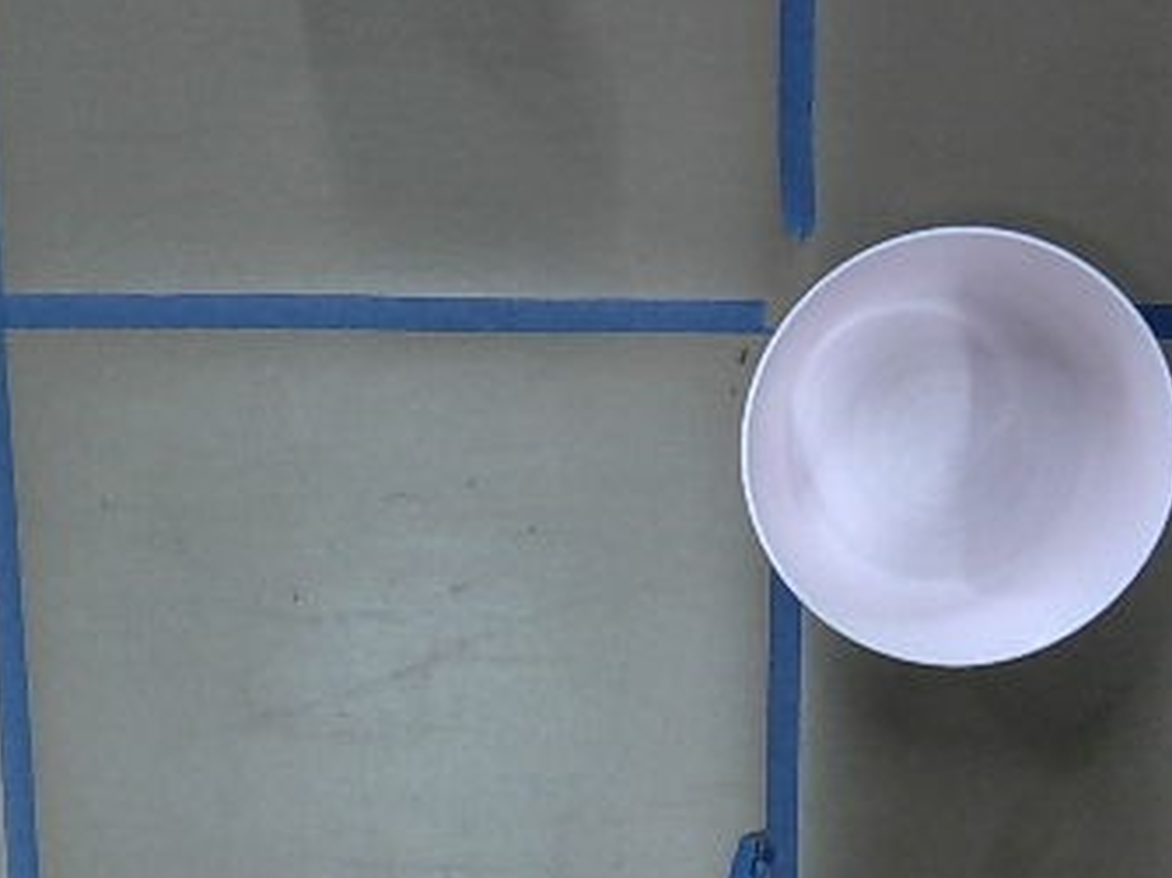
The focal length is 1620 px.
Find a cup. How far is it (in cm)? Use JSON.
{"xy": [963, 439], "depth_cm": 48.1}
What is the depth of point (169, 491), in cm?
49.1
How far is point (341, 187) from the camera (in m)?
0.475
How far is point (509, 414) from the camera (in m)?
0.486
